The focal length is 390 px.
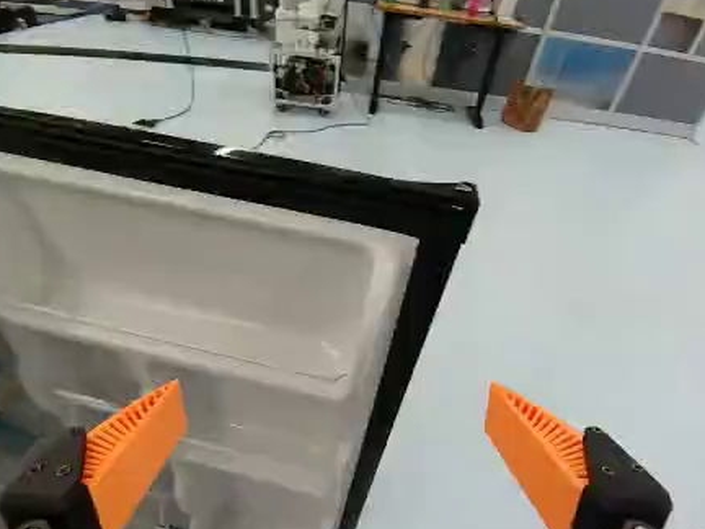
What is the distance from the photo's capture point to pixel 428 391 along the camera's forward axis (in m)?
1.166

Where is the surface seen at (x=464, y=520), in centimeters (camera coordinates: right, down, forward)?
(26.5, 60.4, 87.0)

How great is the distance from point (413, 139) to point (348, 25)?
1.304m

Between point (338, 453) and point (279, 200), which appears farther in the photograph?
point (338, 453)

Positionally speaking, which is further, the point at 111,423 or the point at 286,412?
the point at 286,412

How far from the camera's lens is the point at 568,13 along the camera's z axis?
11.508 feet

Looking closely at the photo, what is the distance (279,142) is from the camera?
270.8 centimetres

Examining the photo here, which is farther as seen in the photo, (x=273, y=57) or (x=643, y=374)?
(x=273, y=57)

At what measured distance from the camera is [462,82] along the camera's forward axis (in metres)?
3.773

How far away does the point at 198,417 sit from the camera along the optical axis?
43.9 cm

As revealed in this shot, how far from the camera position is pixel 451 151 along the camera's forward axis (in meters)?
2.949

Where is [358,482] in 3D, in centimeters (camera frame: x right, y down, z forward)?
(0.9, 32.2, 54.5)

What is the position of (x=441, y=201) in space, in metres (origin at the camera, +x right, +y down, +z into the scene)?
(0.065, -0.045, 0.293)

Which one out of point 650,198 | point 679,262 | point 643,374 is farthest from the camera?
point 650,198

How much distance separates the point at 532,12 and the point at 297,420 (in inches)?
161.83

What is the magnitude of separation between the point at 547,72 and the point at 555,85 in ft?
0.493

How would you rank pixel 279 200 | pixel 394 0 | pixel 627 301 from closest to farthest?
pixel 279 200, pixel 627 301, pixel 394 0

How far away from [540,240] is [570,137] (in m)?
2.011

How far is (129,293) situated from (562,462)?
1.328ft

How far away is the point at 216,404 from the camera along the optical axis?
0.420 m

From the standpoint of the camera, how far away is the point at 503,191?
247.2 centimetres

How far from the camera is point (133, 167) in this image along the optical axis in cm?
31.2

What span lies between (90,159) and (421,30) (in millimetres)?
3845
